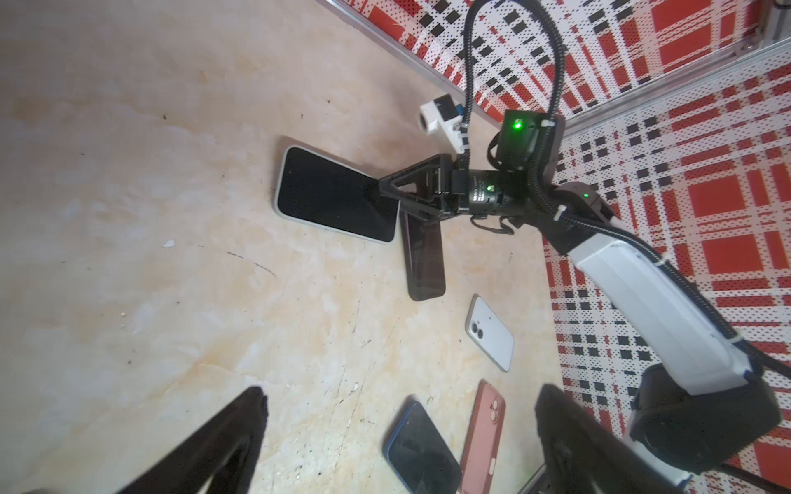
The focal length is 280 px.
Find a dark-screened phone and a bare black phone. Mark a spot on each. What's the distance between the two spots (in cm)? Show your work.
Dark-screened phone: at (334, 194), depth ≈ 32.7 cm
Bare black phone: at (423, 256), depth ≈ 41.1 cm
Offset in the image plane ≈ 13.2 cm
Depth offset = 41.1 − 32.7 = 8.4 cm
Total distance = √(offset in the image plane² + depth offset²) = √(13.2² + 8.4²) = 15.6 cm
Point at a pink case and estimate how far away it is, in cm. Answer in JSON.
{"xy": [483, 436], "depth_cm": 44.8}
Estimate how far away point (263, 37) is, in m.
0.31
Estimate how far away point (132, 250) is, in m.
0.21
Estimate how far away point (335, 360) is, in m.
0.31
